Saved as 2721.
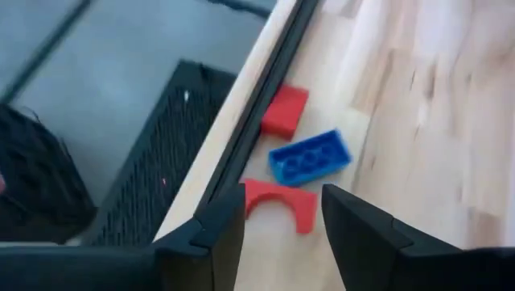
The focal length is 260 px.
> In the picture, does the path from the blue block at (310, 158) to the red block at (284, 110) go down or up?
Up
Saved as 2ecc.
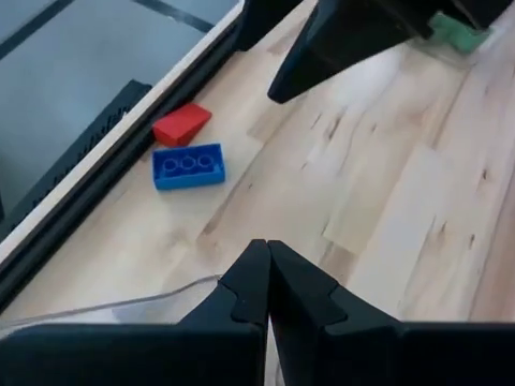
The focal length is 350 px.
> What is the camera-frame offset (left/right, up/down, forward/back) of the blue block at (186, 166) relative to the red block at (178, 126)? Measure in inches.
0.4 inches to the right; 1.6 inches down; 0.4 inches back
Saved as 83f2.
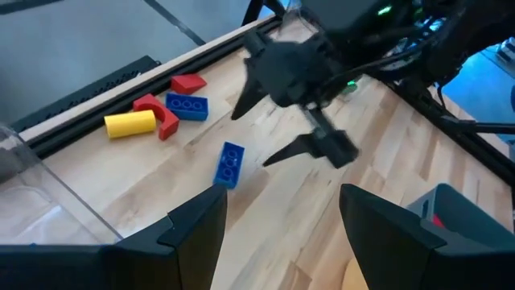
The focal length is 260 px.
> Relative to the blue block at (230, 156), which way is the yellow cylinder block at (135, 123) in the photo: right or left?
Left
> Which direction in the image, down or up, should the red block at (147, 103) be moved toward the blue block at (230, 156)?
Down
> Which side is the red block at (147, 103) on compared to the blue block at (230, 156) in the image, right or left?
Left
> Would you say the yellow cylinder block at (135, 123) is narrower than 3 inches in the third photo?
Yep
